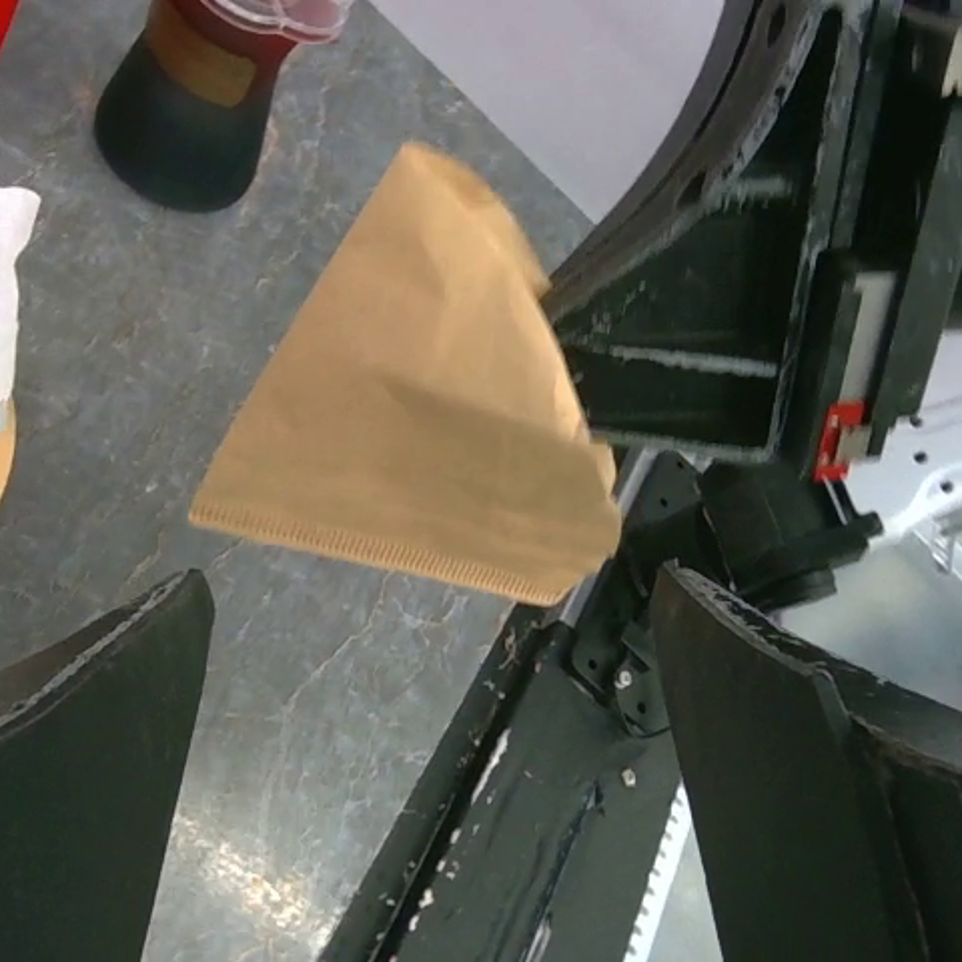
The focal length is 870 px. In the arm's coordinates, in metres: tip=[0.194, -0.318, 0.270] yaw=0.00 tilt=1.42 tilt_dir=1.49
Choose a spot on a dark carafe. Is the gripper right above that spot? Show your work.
Dark carafe: pixel (183, 105)
Spot straight below the gripper: (124, 810)
Gap right in the picture ≈ -0.044 m (as if seen from straight overhead; perspective puts the point's pixel right of the landing spot)
Gap up in the picture ≈ 0.316 m
Picture right, in the arm's axes = (cos(yaw), sin(yaw)) = (cos(0.00), sin(0.00)) = (1.000, 0.000)
Picture up, in the arm's axes = (-sin(yaw), cos(yaw)) = (0.000, 1.000)
Move = gap right · picture right + gap up · picture up = -0.044 · (1.000, 0.000) + 0.316 · (0.000, 1.000) = (-0.044, 0.316) m
New position = tip + move = (0.194, -0.318) + (-0.044, 0.316) = (0.150, -0.002) m
Distance to move = √((-0.044)² + 0.316²) = 0.319 m
Lined up (within 0.02 m)? 0.319 ≥ 0.02, so no
